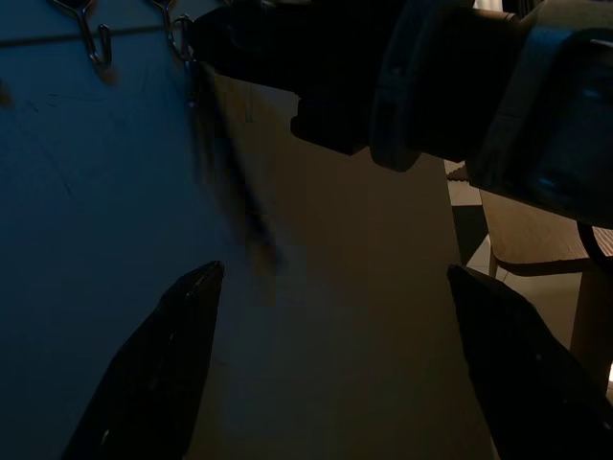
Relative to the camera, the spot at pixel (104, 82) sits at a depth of 146 millimetres.
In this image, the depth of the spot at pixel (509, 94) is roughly 95 millimetres.
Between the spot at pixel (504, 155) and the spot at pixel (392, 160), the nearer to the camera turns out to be the spot at pixel (504, 155).
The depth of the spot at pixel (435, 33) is 102 millimetres.
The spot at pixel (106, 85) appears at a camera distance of 146 millimetres.
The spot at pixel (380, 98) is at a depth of 112 millimetres.
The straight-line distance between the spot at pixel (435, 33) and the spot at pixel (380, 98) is 22 millimetres.
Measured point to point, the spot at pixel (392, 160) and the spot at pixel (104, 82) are 113 millimetres apart.
